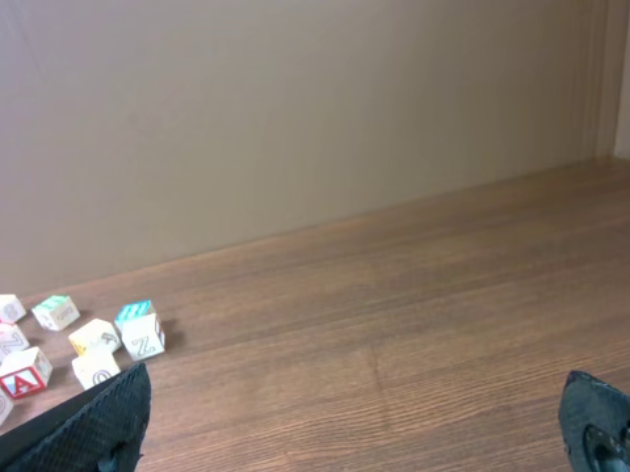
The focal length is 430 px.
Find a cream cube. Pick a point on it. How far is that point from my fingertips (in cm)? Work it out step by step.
Where the fingertips would meet: at (354, 390), depth ≈ 9.5 cm
Cream cube: at (54, 312), depth ≈ 49.0 cm
Ahead = object depth − fingertip depth = 49.0 − 9.5 = 39.5 cm
Right of the fingertips ≈ -35.0 cm
Down from the fingertips ≈ 5.6 cm
Distance = √(ahead² + right² + down²) = √(39.5² + (-35.0)² + 5.6²) = 53.1 cm
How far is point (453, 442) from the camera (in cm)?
28.2
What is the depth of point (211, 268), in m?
0.566
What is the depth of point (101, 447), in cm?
7.8
